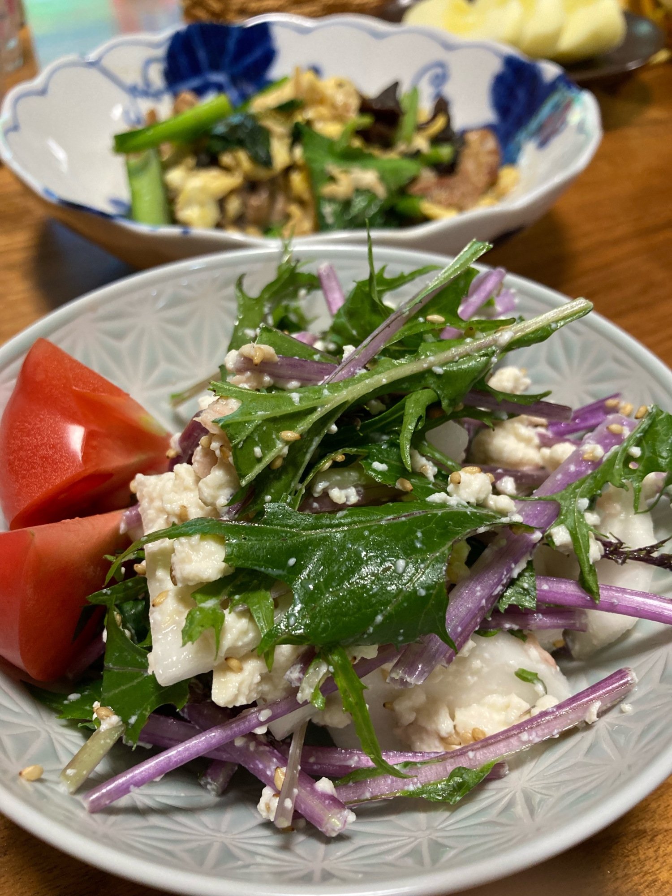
- does the mizuna leaf seen at (351,567) sit further than 40 cm away from the lens
= no
- what is distance of the green stem in stir-fry seen at (147,188) to the camera
[cm] Leave out the unit.
= 44.1
- Kindly provide the distance between the purple stem seen at (213,739) and the green stem in stir-fry seen at (147,188). [cm] Leave out the unit.
= 27.0
- For this image, determine the depth of the purple stem seen at (213,739). [cm] Leave out the unit.
= 24.2
- The spot at pixel (46,453) closer than the spot at pixel (76,174)?
= yes
